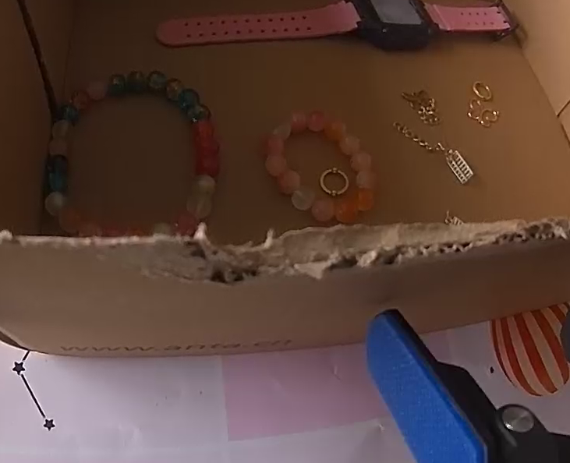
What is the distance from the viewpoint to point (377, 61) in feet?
0.83

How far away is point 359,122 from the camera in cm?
23.2

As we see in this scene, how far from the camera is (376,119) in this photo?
0.23 m

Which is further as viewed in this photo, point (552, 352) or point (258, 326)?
point (552, 352)

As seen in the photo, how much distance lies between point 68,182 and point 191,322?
0.11 m

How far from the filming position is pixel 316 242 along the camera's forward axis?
0.272 feet

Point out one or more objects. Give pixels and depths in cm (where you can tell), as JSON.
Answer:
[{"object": "pink-strapped watch", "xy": [346, 22], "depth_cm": 24.9}, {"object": "smaller peach bead bracelet", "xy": [318, 168]}, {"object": "multicoloured bead bracelet", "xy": [131, 152]}, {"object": "pendant", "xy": [439, 147], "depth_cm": 23.7}, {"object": "open cardboard box", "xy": [136, 301], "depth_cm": 9.4}]

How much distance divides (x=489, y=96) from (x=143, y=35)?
0.657 ft

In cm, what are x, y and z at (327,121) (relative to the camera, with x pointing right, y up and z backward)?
(2.1, 5.0, -21.9)

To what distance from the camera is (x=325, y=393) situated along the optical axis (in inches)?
6.98

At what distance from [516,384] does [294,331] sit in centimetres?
12.4

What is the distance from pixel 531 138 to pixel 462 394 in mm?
222

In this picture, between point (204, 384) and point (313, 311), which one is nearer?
point (313, 311)

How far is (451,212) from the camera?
8.78 inches

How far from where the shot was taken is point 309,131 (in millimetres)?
221

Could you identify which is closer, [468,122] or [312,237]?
[312,237]

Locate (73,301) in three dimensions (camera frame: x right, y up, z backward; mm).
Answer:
(-43, -15, -92)

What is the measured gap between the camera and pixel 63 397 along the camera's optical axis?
0.15 meters
